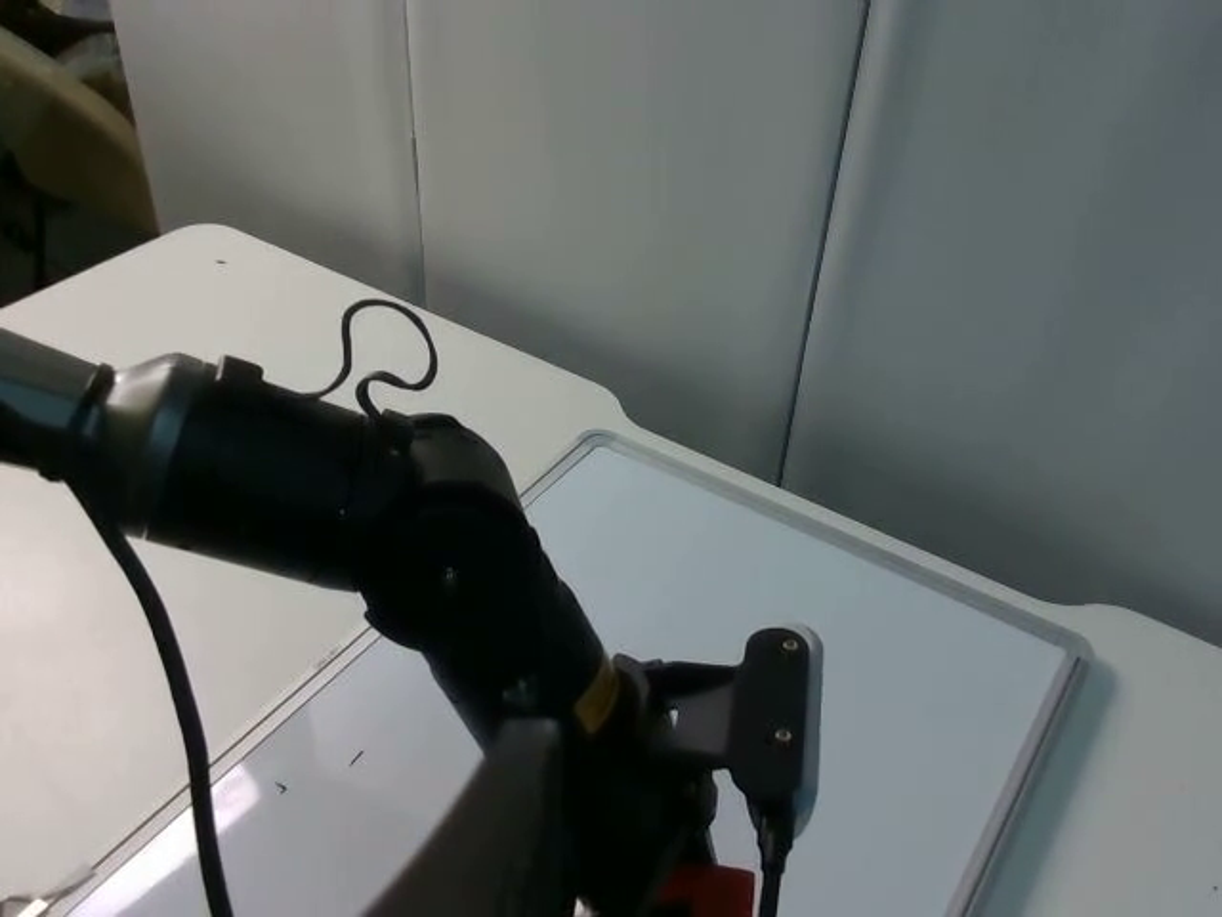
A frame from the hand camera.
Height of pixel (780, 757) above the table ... 229 mm
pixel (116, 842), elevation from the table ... 0 mm
